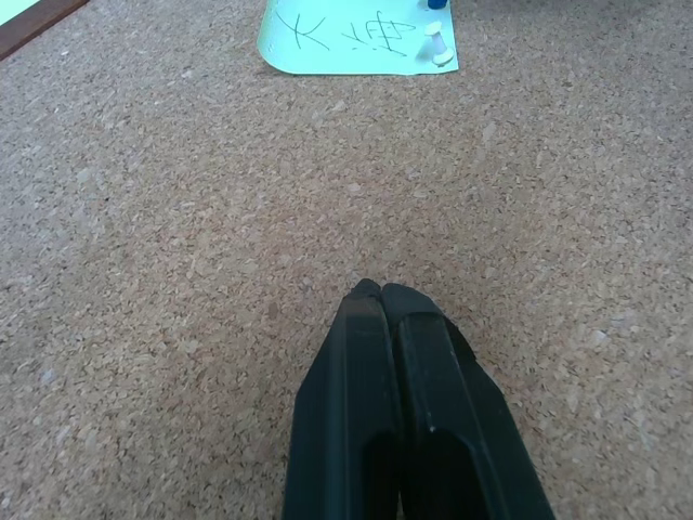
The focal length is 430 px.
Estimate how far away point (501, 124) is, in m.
0.131
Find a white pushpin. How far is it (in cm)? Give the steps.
Location: (444, 54)
Endpoints: (429, 24), (446, 62)
Size in the image = √((446 − 429)² + (62 − 24)²) = 42 px
Real size ≈ 1.4 cm
Depth = focal length × real size ÷ size in the image = 430 × 1.4 ÷ 42 = 14.3 cm
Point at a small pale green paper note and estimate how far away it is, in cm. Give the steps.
Location: (309, 37)
Endpoints: (259, 37), (454, 37)
Size in the image = 454 − 259 = 195 px
Real size ≈ 7.2 cm
Depth = focal length × real size ÷ size in the image = 430 × 7.2 ÷ 195 = 15.9 cm
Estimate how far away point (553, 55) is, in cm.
14.5
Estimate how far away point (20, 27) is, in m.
0.178
